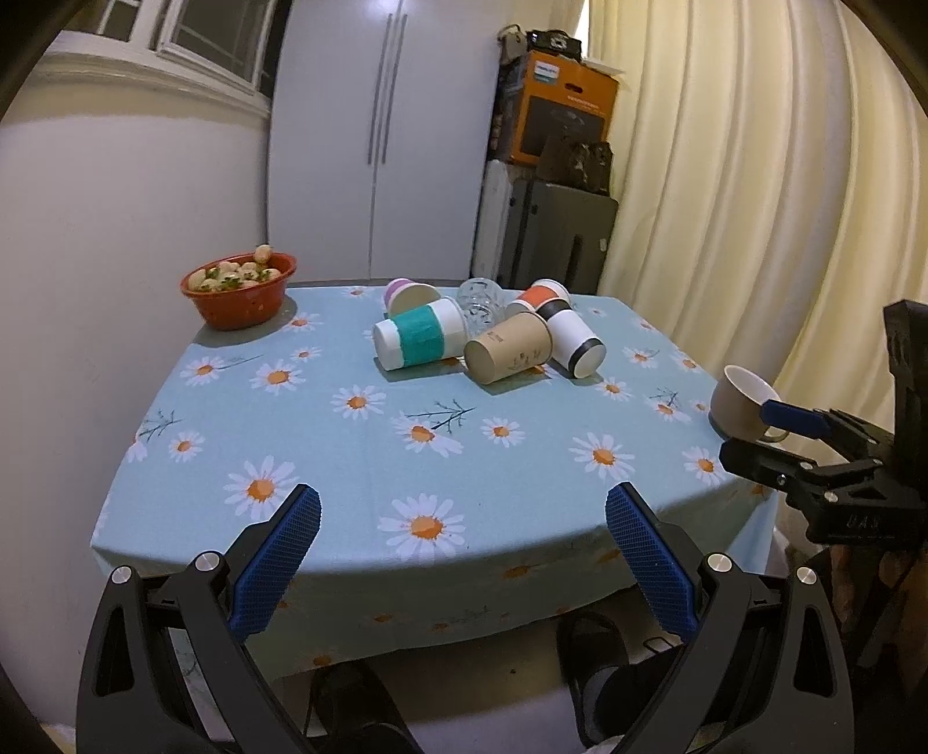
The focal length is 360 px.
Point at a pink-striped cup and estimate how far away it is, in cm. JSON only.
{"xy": [409, 294], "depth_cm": 43.0}
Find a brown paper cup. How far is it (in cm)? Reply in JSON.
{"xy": [509, 355], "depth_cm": 37.8}
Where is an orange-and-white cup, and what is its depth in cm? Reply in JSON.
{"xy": [541, 297], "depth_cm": 49.3}
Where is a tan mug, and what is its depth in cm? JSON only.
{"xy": [744, 405], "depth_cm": 33.3}
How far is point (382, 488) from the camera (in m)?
0.266
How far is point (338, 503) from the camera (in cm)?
24.6
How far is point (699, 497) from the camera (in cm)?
29.6
